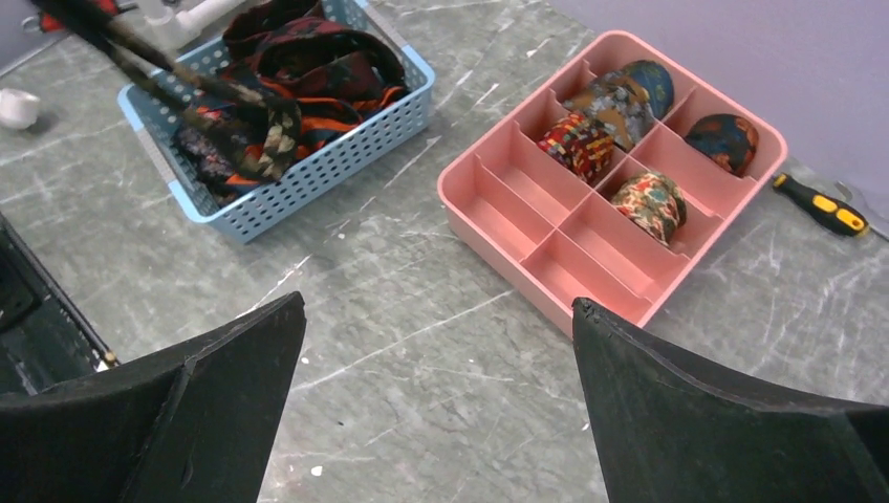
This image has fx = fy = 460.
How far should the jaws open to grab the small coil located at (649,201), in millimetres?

70 millimetres

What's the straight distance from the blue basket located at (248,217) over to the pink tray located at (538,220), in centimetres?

30.4 centimetres

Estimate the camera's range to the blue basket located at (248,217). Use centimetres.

47.8 centimetres

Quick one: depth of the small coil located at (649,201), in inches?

17.8 inches

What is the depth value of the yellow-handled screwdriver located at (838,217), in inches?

19.9 inches

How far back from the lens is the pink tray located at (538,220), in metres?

0.471 metres

